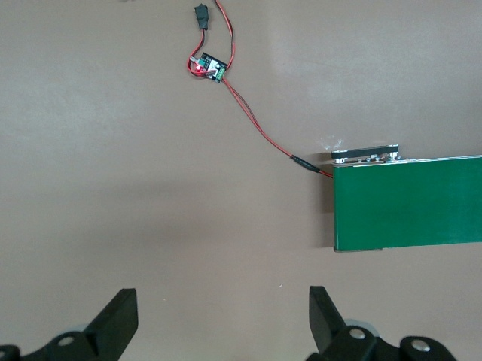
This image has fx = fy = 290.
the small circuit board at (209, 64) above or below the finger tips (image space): above
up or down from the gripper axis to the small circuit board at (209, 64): up
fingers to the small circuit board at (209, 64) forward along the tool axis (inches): 14.6
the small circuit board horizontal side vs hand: left
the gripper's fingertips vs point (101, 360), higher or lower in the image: higher
